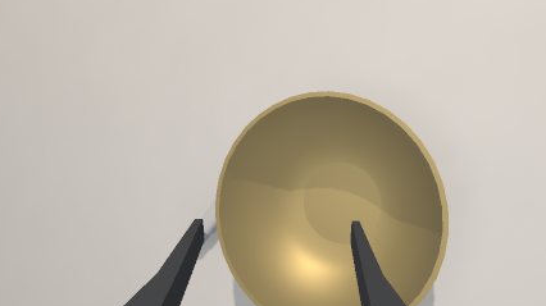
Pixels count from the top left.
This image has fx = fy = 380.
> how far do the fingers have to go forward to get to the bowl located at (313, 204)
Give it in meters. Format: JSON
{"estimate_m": 0.093}
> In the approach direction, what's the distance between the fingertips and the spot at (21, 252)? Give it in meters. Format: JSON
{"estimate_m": 0.176}
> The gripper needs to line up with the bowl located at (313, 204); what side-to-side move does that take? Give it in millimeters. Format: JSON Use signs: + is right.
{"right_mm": 19}
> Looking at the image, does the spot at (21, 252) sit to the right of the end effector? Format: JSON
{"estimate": false}
